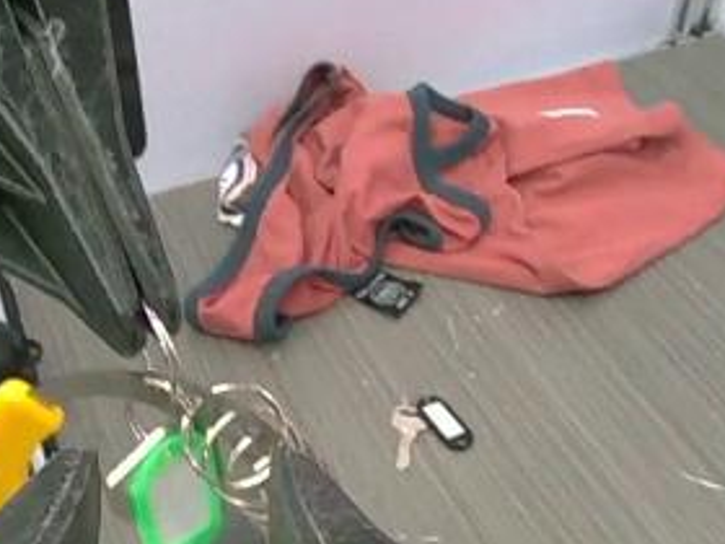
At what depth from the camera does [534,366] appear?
0.727 m

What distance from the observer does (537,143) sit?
0.859 meters

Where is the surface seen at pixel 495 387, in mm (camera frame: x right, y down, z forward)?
(89, 79, 714)

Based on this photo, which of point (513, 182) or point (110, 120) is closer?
point (110, 120)

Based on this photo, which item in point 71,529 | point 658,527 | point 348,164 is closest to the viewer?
point 71,529

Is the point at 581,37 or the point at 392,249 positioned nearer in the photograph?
the point at 392,249

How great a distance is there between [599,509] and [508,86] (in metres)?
0.449

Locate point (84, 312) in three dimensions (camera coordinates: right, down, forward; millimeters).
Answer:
(-62, 9, 220)

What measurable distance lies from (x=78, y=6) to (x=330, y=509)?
0.143 meters

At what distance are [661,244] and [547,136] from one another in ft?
0.421

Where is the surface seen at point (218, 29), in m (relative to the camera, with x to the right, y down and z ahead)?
(-0.123, -0.205, 0.872)

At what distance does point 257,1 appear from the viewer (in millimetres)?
871

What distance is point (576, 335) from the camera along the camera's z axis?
750 millimetres

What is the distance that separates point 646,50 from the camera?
109.0cm

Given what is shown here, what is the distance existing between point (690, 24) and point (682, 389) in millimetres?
497

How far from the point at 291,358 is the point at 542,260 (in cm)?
19.8

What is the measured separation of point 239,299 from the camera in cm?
73.7

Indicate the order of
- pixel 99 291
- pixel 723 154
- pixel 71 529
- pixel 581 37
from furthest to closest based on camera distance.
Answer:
1. pixel 581 37
2. pixel 723 154
3. pixel 99 291
4. pixel 71 529

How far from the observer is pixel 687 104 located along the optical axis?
95.1cm

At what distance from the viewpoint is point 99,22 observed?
0.709 feet

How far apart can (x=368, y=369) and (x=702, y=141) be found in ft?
1.130

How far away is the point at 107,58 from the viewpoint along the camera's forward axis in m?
0.215

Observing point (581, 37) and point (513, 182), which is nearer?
point (513, 182)
